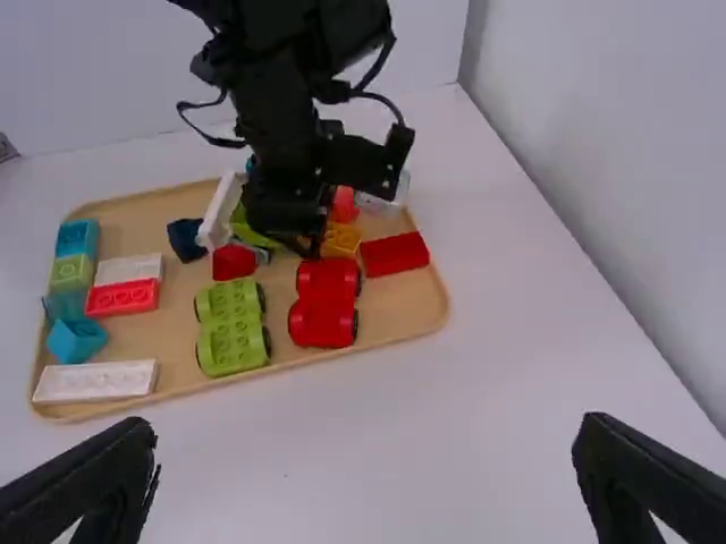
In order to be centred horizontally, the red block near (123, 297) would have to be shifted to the right.
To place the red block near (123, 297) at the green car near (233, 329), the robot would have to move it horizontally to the right in the image.
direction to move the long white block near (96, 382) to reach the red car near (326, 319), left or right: right
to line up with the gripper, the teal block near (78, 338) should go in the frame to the right.
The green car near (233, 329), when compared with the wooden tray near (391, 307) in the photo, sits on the left.
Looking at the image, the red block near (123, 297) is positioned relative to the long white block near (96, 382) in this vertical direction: up.
